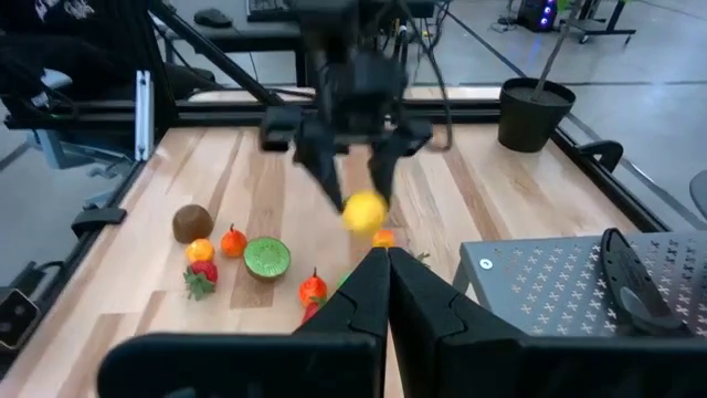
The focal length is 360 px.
Q1. Give me the width of the lemon, please.
A1. 39 mm.

Q2. For this image, determine the depth of the halved green kiwi.
A2. 395 mm.

Q3. What is the direct line distance between the lemon @ (365, 212) and the halved green kiwi @ (265, 258)?
A3. 138 mm.

